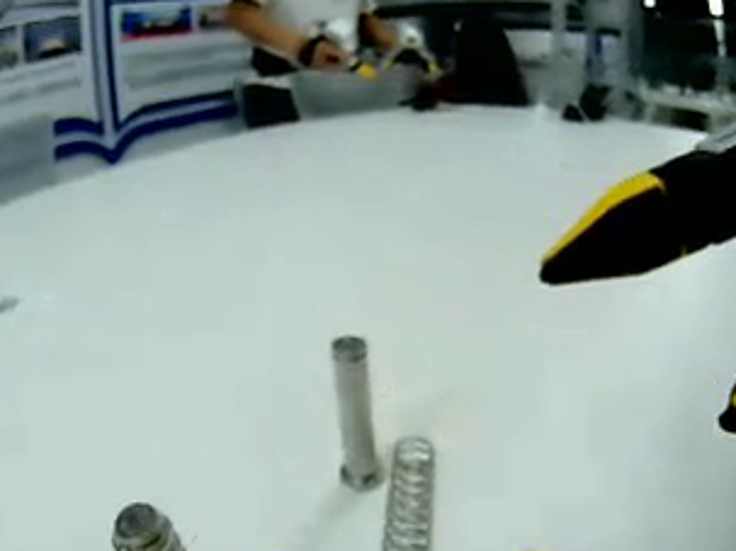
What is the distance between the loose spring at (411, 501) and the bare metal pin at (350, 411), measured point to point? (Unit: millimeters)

37 millimeters.

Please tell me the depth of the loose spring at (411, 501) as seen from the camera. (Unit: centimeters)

16.1 centimeters.

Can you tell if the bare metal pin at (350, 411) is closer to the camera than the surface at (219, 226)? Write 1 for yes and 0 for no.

1

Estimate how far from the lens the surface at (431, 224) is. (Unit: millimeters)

455 millimeters.

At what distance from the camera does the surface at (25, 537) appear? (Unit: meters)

0.148 meters.

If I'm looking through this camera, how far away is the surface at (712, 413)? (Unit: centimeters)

19.3 centimeters.

